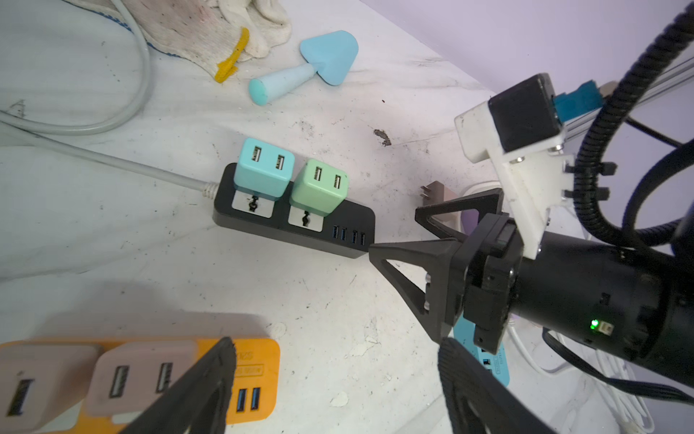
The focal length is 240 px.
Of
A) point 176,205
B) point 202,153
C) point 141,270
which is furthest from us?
point 202,153

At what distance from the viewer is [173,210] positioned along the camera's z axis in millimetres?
215

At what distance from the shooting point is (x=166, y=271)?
0.651ft

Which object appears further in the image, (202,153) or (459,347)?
(202,153)

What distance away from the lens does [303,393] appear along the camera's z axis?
21.4cm

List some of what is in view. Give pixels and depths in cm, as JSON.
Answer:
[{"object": "black socket strip", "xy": [357, 220], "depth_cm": 26.1}, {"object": "orange socket strip", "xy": [258, 375], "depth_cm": 17.9}, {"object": "green plug", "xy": [319, 188], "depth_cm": 19.9}, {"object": "light blue plug", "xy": [263, 169], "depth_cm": 18.3}, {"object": "loose brownish-pink plug", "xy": [437, 192], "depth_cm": 34.4}]

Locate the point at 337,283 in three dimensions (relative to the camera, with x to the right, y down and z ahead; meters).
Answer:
(-0.004, 0.070, 0.261)

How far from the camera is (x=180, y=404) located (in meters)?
0.064

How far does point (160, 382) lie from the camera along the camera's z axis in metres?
0.122

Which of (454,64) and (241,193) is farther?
(454,64)

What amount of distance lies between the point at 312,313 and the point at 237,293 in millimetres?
72

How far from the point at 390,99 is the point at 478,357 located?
36.0 cm

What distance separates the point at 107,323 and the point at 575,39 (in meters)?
0.864

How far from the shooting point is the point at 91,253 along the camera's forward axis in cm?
18.2

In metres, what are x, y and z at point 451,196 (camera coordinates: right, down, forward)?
(0.159, -0.024, 0.353)

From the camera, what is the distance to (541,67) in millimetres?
576

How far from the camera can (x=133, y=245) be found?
0.195m

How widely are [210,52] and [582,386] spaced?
0.694 m
